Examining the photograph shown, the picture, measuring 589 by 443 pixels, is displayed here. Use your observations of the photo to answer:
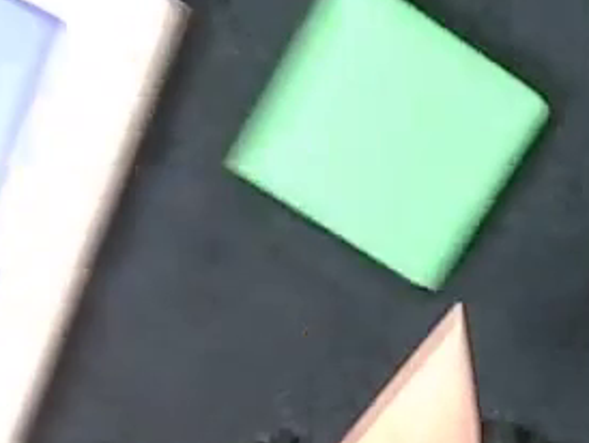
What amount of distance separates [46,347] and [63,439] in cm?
1.8

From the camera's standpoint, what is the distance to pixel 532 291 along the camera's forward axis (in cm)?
16.7

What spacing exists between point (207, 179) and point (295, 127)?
21 millimetres

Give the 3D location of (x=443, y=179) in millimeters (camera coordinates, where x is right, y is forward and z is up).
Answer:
(23, 153, 7)

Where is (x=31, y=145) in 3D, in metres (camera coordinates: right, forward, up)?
(-0.041, 0.164, 0.012)

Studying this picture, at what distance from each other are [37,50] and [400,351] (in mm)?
76

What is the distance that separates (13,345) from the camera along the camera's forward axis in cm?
17.1

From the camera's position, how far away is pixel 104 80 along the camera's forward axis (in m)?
0.161

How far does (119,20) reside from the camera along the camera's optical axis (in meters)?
0.159

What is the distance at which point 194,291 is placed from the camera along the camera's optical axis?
6.75 inches

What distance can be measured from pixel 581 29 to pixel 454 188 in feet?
0.110

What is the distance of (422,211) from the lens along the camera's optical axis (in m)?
0.155

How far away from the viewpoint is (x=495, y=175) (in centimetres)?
15.2

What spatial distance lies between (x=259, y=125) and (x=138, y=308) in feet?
0.132

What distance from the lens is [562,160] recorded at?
0.530 ft

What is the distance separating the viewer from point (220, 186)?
0.549 ft

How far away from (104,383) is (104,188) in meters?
0.036

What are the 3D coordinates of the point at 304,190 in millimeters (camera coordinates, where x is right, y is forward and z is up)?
(2, 156, 5)
